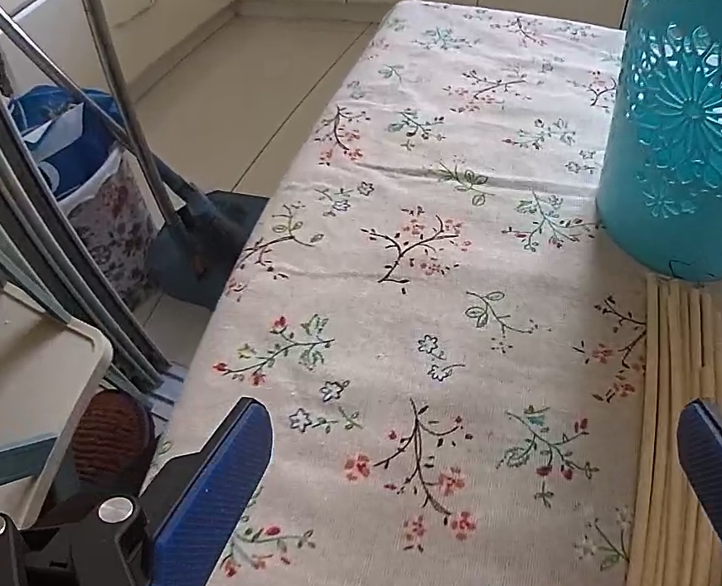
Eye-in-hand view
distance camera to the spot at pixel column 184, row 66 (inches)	50.6
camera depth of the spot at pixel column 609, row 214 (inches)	9.9
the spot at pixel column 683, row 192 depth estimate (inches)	7.7
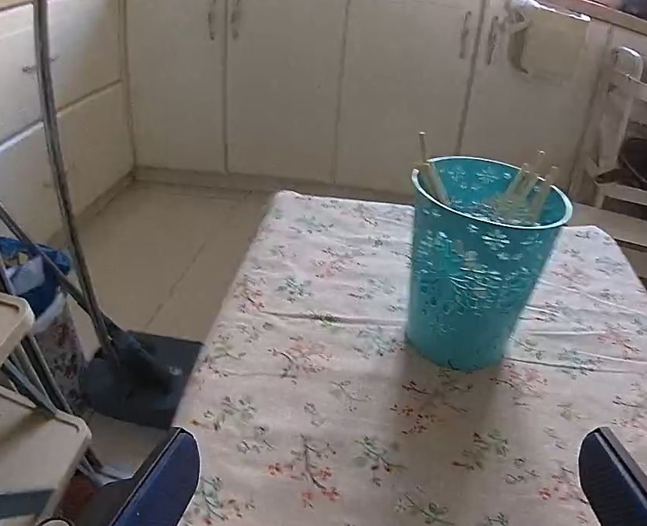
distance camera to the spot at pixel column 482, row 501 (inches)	11.8
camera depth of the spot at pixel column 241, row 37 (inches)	52.1
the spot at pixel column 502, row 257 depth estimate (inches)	13.1
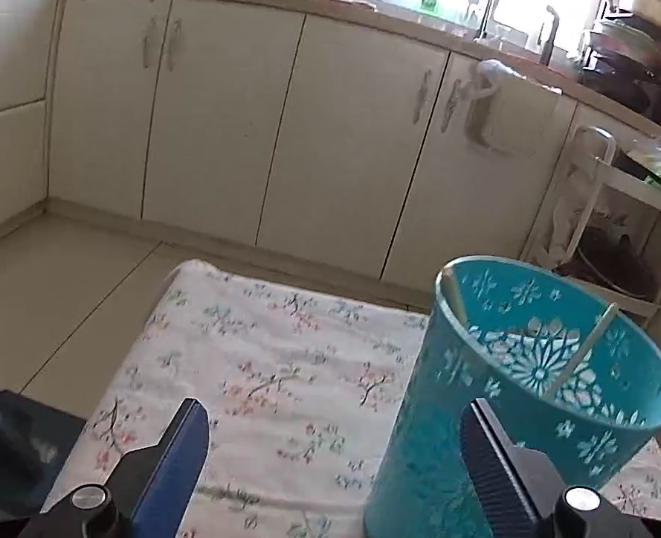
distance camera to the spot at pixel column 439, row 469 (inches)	7.2
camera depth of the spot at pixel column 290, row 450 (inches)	11.4
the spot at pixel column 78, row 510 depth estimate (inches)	2.6
